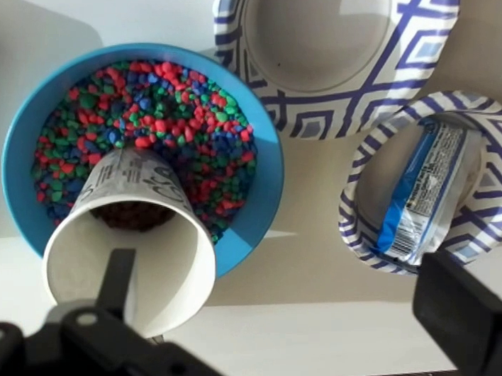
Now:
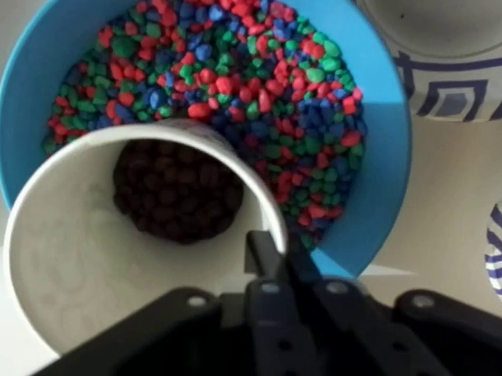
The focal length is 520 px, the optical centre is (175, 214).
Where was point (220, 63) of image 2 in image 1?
[157, 110]
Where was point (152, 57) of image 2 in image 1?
[108, 107]
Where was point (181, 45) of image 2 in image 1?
[129, 98]
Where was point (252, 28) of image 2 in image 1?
[177, 86]
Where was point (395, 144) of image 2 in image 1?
[274, 163]
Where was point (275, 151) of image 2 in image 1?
[198, 166]
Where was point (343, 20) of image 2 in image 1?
[237, 88]
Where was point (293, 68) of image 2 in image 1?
[207, 111]
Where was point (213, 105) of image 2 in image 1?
[153, 139]
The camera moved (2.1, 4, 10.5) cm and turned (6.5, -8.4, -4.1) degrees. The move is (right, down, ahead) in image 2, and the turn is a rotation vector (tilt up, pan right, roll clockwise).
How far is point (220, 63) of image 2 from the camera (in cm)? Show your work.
Match in image 1: (157, 110)
Lens distortion: small
With the camera's turn undone = (157, 110) rotated by (-6.5, 8.4, 4.1) degrees = (239, 172)
Shift in y = 172 - 63 = 109 px
Pixels from centre = 172 - 214 = -42 px
Depth = (focal length · move down - pixels from centre · move ahead) / shift = (520 · 4 - (-42) · 10.5) / 109 = (2080 - (-441)) / 109 = 2521 / 109 = 23.1 cm
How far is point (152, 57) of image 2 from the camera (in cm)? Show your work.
Match in image 1: (108, 107)
Lens distortion: small
With the camera's turn undone = (108, 107) rotated by (-6.5, 8.4, 4.1) degrees = (191, 166)
Shift in y = 166 - 57 = 109 px
Pixels from centre = 166 - 214 = -48 px
Depth = (focal length · move down - pixels from centre · move ahead) / shift = (520 · 4 - (-48) · 10.5) / 109 = (2080 - (-504)) / 109 = 2584 / 109 = 23.7 cm
